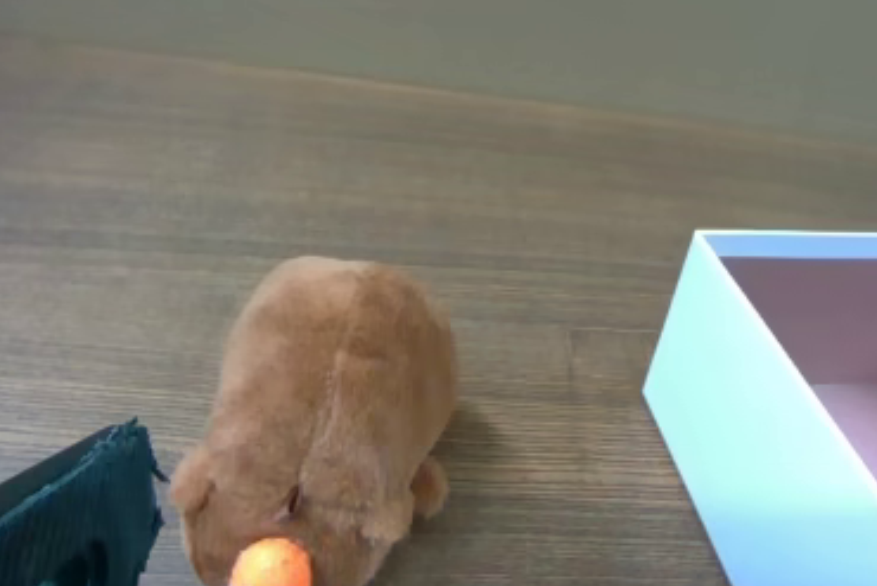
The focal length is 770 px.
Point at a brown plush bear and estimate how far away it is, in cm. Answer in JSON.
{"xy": [314, 470], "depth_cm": 21.9}
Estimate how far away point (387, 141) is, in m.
0.527
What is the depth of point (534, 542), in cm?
28.0
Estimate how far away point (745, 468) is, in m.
0.269
